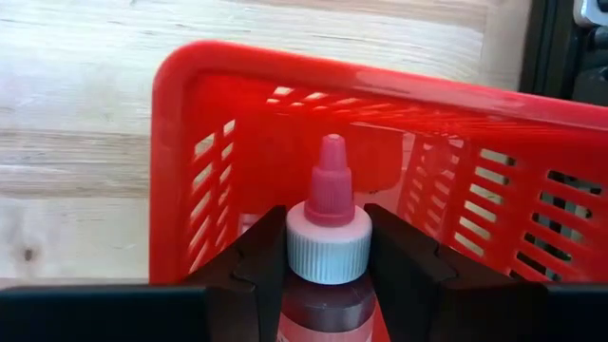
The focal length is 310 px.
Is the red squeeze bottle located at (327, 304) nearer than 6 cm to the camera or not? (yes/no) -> No.
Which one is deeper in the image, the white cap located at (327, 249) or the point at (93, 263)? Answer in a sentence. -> Seen from the camera, of the point at (93, 263) and the white cap located at (327, 249) the further one is the point at (93, 263).
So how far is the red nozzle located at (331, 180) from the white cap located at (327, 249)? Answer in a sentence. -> In the real scene, the red nozzle located at (331, 180) and the white cap located at (327, 249) are separated by 1.8 cm, point to point.
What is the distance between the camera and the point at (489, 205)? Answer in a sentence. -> Relative to the camera, the point at (489, 205) sits at a depth of 12.0 cm.
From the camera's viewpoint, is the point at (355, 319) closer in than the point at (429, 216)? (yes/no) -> Yes.
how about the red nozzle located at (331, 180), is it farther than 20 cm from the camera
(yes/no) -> No.
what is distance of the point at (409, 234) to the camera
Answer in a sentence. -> The point at (409, 234) lies at roughly 8.1 cm from the camera.
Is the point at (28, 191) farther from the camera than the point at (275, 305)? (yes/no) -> Yes.
